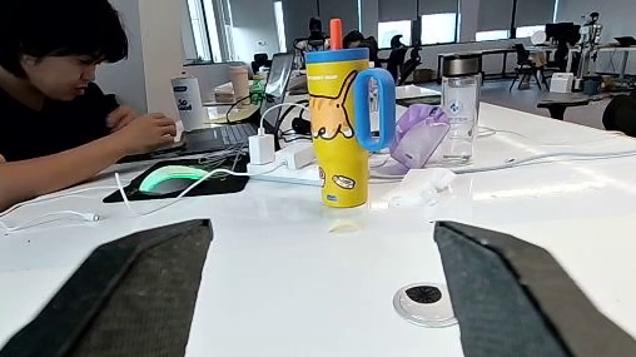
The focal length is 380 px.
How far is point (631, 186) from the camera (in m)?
0.52
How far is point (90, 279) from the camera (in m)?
0.06
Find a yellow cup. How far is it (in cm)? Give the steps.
Location: (339, 78)
Edges: (348, 49), (360, 204)
Apparent span = √((360 − 348)² + (204 − 49)²) = 155 px
Real span ≈ 20.6 cm
Distance = focal length × real span ÷ apparent span = 380 × 20.6 ÷ 155 = 50.5 cm
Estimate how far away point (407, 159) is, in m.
0.66
